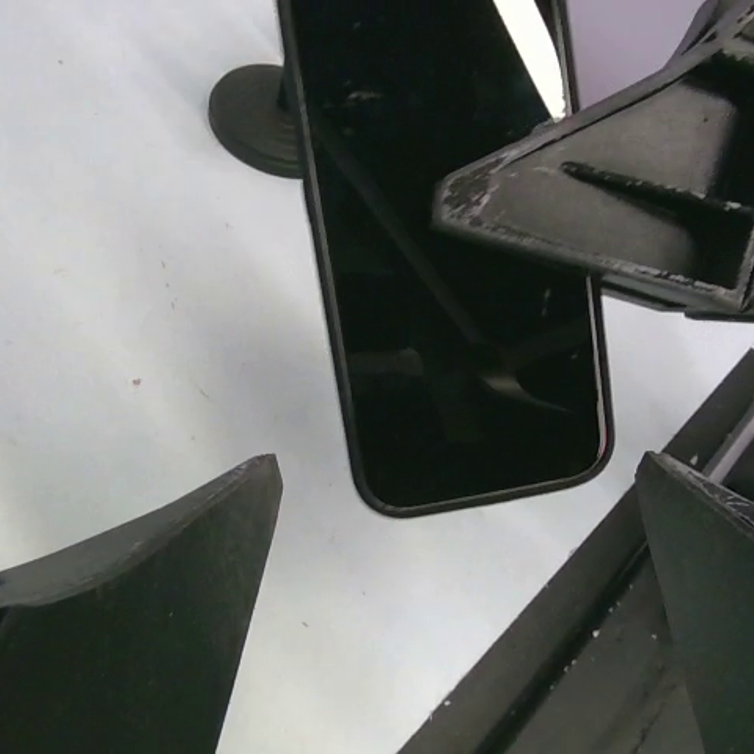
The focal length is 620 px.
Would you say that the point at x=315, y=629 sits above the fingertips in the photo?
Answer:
No.
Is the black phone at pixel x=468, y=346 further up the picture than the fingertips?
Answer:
Yes.
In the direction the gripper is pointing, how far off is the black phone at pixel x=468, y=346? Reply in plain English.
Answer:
Moving straight along its axis, the tool tip reaches the level of the black phone at pixel x=468, y=346 after 30 millimeters.
